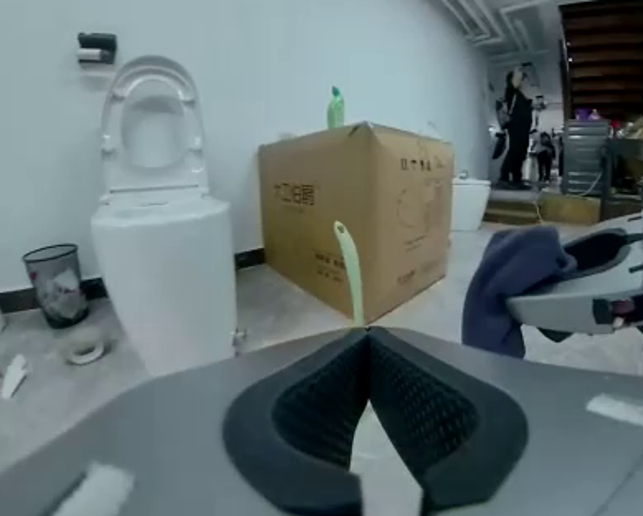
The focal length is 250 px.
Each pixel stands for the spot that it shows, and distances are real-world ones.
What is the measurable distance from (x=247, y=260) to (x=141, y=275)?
92.2 cm

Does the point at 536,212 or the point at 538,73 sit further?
the point at 538,73

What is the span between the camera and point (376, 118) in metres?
1.62

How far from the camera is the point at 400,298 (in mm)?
896

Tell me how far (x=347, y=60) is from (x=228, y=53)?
81.6 centimetres

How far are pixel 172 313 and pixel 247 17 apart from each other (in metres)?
1.40

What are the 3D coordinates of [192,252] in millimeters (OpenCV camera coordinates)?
(-257, -5, 490)

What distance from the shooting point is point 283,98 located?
3.950 feet

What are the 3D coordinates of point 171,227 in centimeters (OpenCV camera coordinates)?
(-27.7, -4.7, 43.8)

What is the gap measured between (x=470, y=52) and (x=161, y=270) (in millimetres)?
4053

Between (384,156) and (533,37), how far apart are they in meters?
3.98

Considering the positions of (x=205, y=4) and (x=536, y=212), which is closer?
(x=205, y=4)

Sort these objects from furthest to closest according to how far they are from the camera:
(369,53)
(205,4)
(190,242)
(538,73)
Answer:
1. (538,73)
2. (369,53)
3. (205,4)
4. (190,242)

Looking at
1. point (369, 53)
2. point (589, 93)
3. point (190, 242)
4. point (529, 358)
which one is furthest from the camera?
point (589, 93)

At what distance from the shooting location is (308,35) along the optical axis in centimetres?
114.0

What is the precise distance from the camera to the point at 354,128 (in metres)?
0.65

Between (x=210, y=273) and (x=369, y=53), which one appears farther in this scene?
(x=369, y=53)

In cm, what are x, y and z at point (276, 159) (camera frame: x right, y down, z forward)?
(-21.0, -43.0, 106.4)

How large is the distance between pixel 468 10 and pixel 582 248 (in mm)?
3406

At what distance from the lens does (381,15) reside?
4.479 ft

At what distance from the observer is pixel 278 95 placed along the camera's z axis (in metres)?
1.18

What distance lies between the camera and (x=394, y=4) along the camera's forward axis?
54.88 inches

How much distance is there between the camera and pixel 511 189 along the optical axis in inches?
91.57
